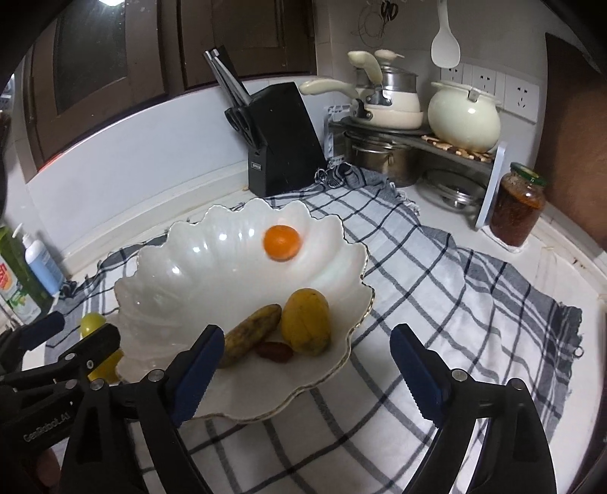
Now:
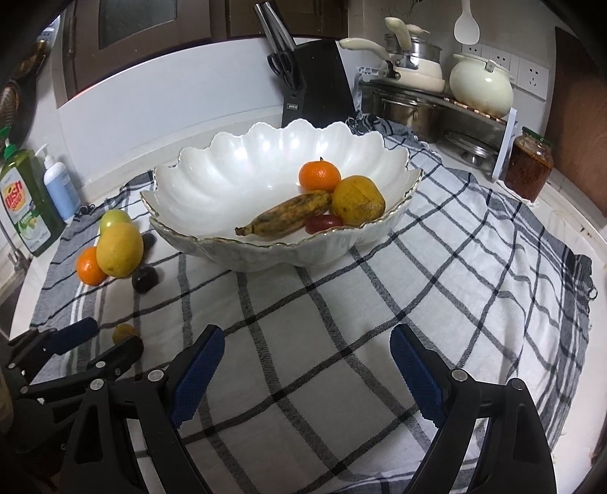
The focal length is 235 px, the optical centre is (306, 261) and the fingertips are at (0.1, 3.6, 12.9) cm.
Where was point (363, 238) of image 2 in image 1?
[305, 384]
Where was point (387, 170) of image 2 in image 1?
[344, 272]
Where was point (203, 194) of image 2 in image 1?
[166, 299]
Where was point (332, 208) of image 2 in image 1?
[281, 332]
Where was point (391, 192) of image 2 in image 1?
[341, 310]
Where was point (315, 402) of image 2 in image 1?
out of view
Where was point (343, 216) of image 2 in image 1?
[289, 347]
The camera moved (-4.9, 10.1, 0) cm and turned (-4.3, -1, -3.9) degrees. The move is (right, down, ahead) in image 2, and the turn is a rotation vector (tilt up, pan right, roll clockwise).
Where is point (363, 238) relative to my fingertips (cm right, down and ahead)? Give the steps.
Same point in image 1: (305, 384)
Lens distortion: too large to triangulate
Depth by eye ≈ 16.2 cm
Right of the camera = (x - centre x) · depth / focal length = (363 - 306) · 16.2 / 235 = 3.9 cm
Down from the camera = (y - centre y) · depth / focal length = (238 - 261) · 16.2 / 235 = -1.6 cm
From the fingertips = (right, down, depth) - fingertips = (3.9, -1.6, 16.2) - (0.1, 3.6, 12.9) = (3.8, -5.2, 3.3) cm
Between the fingers? no
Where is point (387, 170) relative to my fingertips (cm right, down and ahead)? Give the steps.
Same point in image 1: (344, 272)
Lens distortion: too large to triangulate
Depth by eye ≈ 24.6 cm
Right of the camera ≈ 9.4 cm
Down from the camera ≈ -10.5 cm
From the fingertips = (right, down, depth) - fingertips = (9.4, -10.5, 24.6) - (0.1, 3.6, 12.9) = (9.3, -14.1, 11.7) cm
Between the fingers? no
